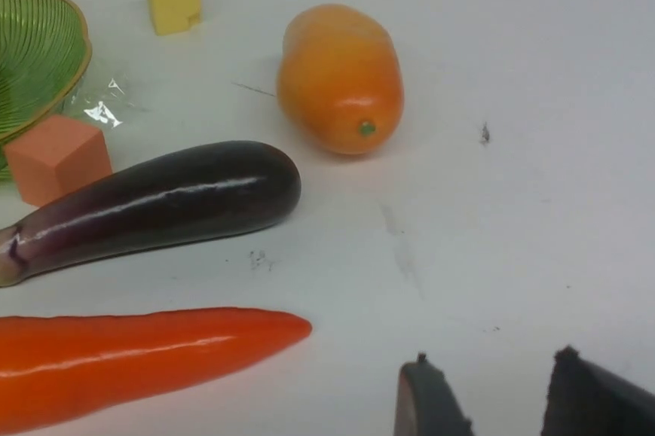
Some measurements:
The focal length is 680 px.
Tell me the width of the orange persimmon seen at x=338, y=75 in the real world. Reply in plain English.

That'd be about 0.064 metres.

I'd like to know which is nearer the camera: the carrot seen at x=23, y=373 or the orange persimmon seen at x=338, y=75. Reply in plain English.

That's the carrot.

